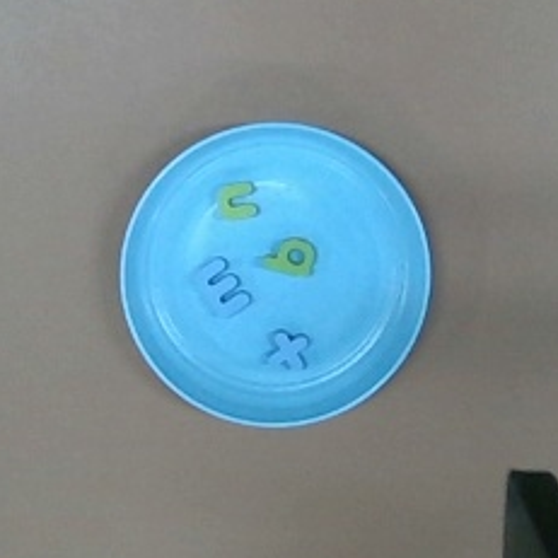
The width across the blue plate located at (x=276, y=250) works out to 7.9 inches.
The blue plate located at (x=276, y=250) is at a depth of 24.5 inches.
